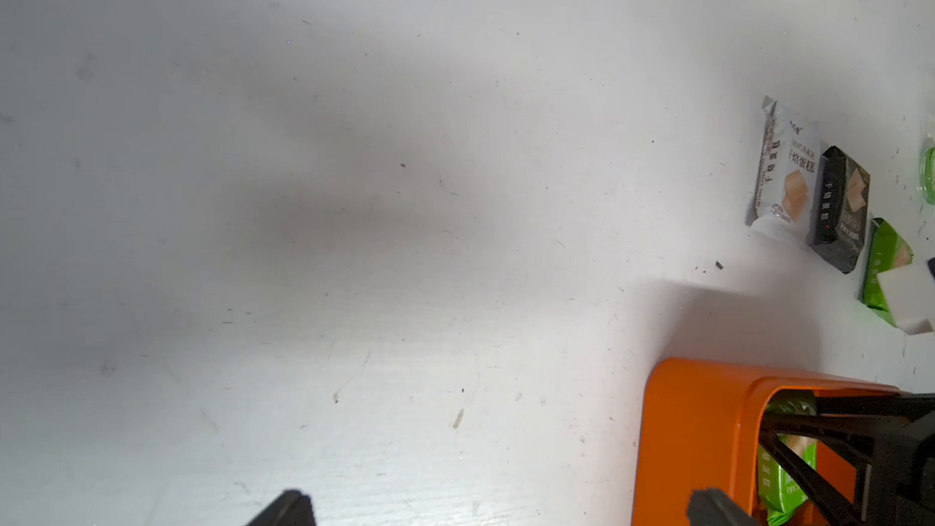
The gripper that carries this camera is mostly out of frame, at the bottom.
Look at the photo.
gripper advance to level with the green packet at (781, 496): 9 centimetres.
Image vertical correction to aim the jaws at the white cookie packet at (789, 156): Up.
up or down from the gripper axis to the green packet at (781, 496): Down.
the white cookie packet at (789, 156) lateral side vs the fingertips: Right.
